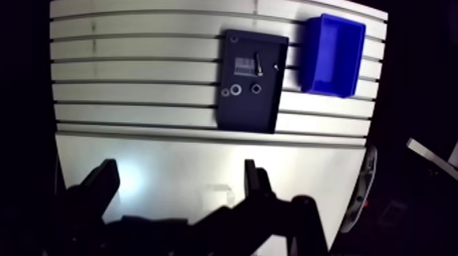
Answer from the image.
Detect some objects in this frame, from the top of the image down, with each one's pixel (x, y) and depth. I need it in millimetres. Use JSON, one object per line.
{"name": "blue plastic bin", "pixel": [330, 57], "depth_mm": 531}
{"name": "black tray", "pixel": [253, 65], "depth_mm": 526}
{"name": "metal bolt", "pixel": [256, 88], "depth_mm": 545}
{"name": "metal bolt", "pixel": [235, 89], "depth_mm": 544}

